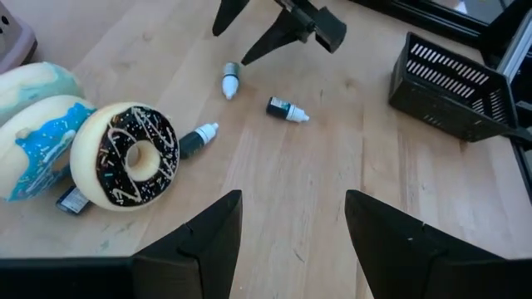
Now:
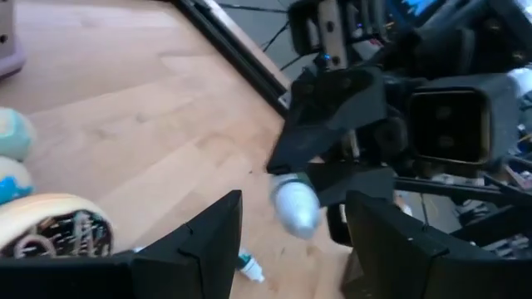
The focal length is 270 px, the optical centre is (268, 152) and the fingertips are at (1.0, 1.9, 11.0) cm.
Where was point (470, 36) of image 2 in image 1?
out of view
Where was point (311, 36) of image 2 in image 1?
out of view
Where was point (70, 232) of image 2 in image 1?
[134, 121]
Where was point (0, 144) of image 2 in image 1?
[53, 87]
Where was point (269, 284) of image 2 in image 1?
[317, 120]
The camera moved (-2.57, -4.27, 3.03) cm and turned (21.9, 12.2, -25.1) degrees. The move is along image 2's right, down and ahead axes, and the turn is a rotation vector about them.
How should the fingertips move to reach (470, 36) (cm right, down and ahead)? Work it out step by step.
Match in image 1: out of view, so can't triangulate
Depth ≈ 17.8 cm
Right of the camera ≈ 13.6 cm
Down from the camera ≈ -7.7 cm
From the fingertips = (right, down, depth) - fingertips = (13.6, -7.7, 17.8) - (1.0, 1.9, 11.0) = (12.6, -9.6, 6.8) cm
Between the fingers? no
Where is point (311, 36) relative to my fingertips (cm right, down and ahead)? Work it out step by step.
Match in image 1: out of view, so can't triangulate
Depth ≈ 18.0 cm
Right of the camera = (x - centre x) · depth / focal length = (311 - 268) · 18.0 / 270 = 2.9 cm
Down from the camera = (y - centre y) · depth / focal length = (36 - 152) · 18.0 / 270 = -7.7 cm
From the fingertips = (right, down, depth) - fingertips = (2.9, -7.7, 18.0) - (1.0, 1.9, 11.0) = (1.9, -9.6, 7.0) cm
Between the fingers? no
